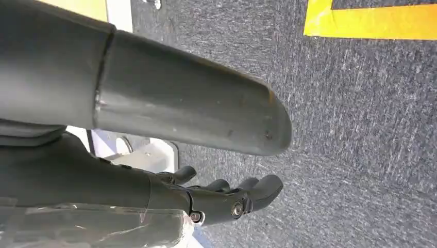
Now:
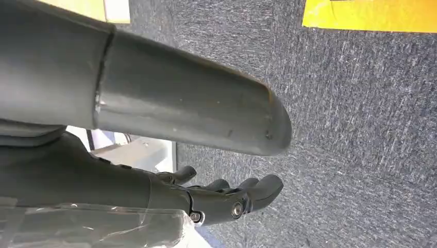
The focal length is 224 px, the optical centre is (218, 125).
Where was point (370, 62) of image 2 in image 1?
[373, 70]
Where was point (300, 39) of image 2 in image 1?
[301, 47]
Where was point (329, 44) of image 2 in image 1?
[331, 52]
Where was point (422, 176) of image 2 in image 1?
[431, 186]
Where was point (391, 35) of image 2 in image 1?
[394, 43]
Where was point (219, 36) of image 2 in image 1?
[221, 46]
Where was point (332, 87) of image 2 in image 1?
[335, 95]
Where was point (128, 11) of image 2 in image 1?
[131, 23]
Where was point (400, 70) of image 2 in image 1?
[404, 77]
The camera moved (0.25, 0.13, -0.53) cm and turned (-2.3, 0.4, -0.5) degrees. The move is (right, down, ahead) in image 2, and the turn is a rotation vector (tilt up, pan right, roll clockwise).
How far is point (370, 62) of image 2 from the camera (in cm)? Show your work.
Match in image 1: (373, 70)
Lens distortion: small
Corrected for the turn = (373, 70) rotated by (2.3, -0.4, 0.5) degrees = (373, 62)
Parallax in x = 373 - 370 = 3 px, too small to triangulate
Estimated depth: about 50.5 cm
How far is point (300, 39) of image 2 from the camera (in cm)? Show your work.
Match in image 1: (301, 47)
Lens distortion: small
Corrected for the turn = (301, 47) rotated by (2.3, -0.4, 0.5) degrees = (301, 38)
Parallax in x = 301 - 300 = 1 px, too small to triangulate
Estimated depth: about 61.1 cm
